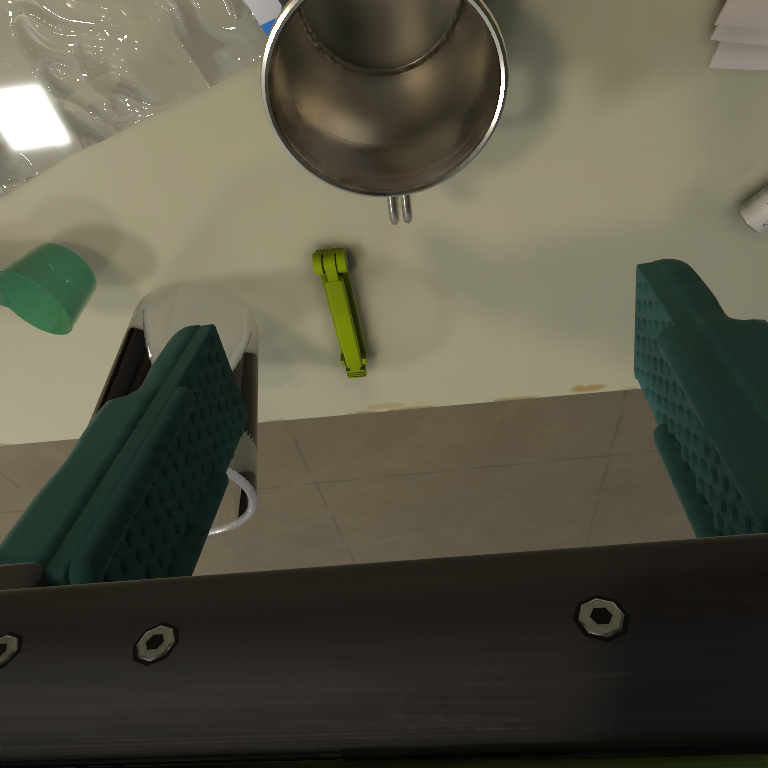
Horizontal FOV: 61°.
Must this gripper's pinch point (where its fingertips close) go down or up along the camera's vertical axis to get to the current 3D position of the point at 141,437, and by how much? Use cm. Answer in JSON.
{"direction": "down", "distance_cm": 1.8}

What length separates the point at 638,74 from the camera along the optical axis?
0.236 meters

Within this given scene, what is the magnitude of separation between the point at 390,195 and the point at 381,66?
6.5 cm

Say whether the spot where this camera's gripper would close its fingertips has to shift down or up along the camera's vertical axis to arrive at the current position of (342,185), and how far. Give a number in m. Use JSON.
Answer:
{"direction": "up", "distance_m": 0.050}

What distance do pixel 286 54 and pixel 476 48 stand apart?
57 millimetres

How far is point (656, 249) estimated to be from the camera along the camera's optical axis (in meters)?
0.304

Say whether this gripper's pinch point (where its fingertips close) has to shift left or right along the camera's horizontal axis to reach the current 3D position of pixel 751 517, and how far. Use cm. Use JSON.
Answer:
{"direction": "right", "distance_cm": 4.2}

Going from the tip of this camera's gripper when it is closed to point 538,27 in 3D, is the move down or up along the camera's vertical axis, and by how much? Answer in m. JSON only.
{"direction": "up", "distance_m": 0.113}

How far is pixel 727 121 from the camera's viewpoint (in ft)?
0.826

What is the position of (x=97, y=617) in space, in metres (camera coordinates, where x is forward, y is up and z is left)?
(0.069, -0.025, 0.031)

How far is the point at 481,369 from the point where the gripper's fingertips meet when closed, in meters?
0.225

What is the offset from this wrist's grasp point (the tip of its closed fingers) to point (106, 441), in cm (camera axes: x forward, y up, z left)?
(-3.7, -1.9, 5.9)

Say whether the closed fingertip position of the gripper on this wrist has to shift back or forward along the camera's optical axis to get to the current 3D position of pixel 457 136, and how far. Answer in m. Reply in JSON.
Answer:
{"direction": "forward", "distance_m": 0.039}

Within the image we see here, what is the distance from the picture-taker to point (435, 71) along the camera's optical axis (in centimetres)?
21.9

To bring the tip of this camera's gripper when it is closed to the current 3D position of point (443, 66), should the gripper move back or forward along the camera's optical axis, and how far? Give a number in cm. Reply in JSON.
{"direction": "forward", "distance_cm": 6.3}

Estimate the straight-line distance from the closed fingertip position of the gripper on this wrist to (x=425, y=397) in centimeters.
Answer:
24.2

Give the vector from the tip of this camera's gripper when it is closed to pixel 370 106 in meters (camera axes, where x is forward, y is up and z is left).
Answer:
(0.066, 0.085, 0.014)

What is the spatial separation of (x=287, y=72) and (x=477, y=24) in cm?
5.8

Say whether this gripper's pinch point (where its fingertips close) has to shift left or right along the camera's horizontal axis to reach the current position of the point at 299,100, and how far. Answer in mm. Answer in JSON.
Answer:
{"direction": "left", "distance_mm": 35}

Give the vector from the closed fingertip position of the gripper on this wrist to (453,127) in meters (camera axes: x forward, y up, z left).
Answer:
(0.043, 0.069, -0.012)
